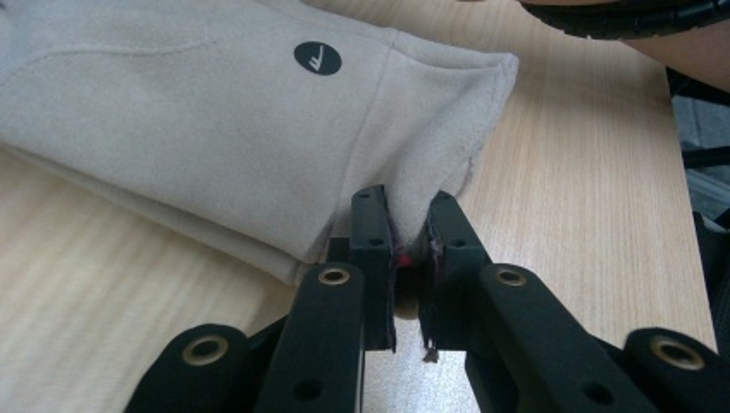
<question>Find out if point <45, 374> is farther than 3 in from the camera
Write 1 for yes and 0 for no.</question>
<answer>1</answer>
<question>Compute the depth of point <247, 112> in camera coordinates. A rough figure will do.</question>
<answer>0.13 m from the camera.</answer>
